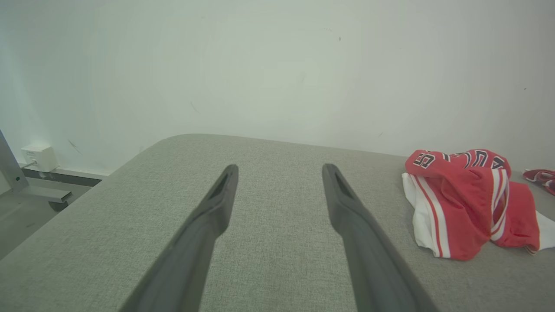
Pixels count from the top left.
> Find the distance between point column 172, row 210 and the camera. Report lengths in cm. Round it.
27 centimeters
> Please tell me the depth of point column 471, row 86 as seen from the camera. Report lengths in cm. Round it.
57 centimeters
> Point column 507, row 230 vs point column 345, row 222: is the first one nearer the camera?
nope
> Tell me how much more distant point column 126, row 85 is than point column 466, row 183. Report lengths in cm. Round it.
38 centimeters
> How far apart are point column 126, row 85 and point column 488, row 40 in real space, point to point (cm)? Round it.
100 centimeters
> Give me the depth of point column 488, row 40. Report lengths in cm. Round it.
52 centimeters
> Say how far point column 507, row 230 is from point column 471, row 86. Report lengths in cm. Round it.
49 centimeters
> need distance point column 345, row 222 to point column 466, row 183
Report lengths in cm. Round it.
25 centimeters
